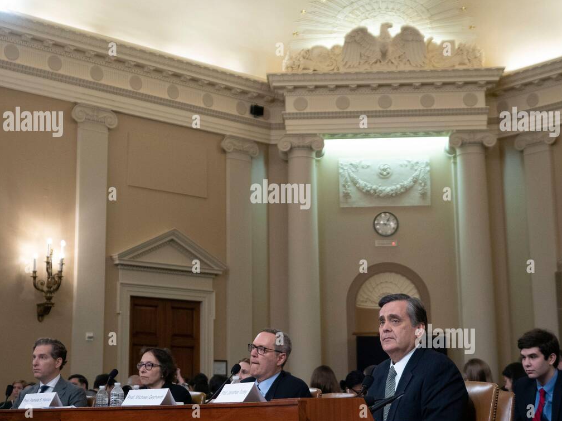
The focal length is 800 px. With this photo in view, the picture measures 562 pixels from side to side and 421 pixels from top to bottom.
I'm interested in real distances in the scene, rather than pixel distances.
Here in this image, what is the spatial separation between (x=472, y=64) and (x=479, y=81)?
15.9 inches

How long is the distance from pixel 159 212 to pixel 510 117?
603 centimetres

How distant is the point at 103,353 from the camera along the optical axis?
11.3 m

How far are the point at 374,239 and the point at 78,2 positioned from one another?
607cm

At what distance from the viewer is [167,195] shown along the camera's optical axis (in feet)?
40.9

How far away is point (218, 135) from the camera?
43.1 feet

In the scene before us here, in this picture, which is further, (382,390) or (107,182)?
(107,182)

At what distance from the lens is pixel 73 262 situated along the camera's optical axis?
11286mm

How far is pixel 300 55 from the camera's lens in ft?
44.7

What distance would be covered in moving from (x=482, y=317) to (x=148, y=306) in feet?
16.9

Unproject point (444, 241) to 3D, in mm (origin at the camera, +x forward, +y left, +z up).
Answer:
(13434, -2759, -522)

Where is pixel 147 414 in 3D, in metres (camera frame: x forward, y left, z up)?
(3.44, 0.58, -0.88)

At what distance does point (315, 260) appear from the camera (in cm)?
1284

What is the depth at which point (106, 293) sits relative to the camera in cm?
1155

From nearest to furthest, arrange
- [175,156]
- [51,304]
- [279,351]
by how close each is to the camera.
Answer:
[279,351]
[51,304]
[175,156]

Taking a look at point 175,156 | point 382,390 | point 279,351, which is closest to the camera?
point 382,390

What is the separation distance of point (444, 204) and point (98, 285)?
19.4 ft

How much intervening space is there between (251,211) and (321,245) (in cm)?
135

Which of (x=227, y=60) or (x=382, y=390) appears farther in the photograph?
(x=227, y=60)

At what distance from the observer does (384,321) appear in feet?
13.5

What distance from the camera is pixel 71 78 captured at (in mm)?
11664

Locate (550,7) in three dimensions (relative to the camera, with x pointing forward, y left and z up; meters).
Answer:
(12.96, -4.36, 3.29)

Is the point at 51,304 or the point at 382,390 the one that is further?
the point at 51,304
